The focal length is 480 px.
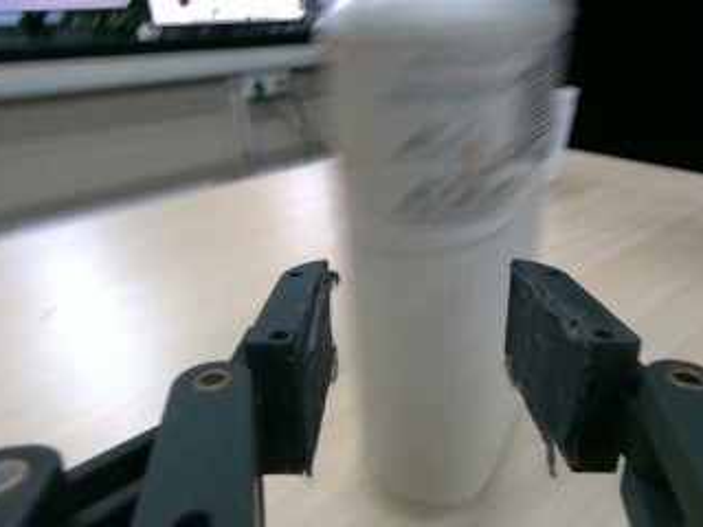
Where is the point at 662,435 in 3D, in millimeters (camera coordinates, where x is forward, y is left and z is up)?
(58, -40, -22)

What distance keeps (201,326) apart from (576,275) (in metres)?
0.26

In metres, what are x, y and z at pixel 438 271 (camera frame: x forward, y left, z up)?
(0.133, -0.025, -0.002)

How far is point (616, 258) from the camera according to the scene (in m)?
0.35

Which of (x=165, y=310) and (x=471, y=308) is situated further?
(x=165, y=310)

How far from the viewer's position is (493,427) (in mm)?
171

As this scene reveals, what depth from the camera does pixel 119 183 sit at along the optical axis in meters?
1.52

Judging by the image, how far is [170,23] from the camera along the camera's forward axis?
5.744 ft

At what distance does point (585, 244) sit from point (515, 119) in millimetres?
300

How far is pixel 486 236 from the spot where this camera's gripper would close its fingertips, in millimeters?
32

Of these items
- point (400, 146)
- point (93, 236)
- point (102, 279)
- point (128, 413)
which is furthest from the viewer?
point (93, 236)

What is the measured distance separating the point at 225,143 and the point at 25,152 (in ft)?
1.86

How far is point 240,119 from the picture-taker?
1672 millimetres

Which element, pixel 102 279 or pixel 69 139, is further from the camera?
pixel 69 139

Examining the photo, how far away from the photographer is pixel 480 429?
165mm

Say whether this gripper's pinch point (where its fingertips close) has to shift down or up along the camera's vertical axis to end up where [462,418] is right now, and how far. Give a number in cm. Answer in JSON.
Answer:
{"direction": "down", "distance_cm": 4.5}

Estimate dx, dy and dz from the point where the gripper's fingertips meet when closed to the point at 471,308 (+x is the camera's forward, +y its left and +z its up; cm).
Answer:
(2.8, -1.9, -0.6)

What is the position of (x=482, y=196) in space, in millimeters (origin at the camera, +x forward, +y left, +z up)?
(125, -35, 18)

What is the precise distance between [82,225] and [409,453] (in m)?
0.44

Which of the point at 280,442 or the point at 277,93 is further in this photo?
the point at 277,93

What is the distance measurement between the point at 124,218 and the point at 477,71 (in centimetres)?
46.6

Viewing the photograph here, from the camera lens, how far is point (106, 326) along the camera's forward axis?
316 millimetres

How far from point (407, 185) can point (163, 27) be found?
194.5cm

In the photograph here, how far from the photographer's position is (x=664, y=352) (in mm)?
252

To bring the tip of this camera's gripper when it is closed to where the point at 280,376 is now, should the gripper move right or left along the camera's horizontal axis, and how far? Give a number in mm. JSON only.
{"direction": "left", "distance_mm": 28}

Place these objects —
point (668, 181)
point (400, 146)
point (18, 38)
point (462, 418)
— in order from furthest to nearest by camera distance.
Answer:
point (18, 38) > point (668, 181) > point (462, 418) > point (400, 146)

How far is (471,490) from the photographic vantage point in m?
0.18
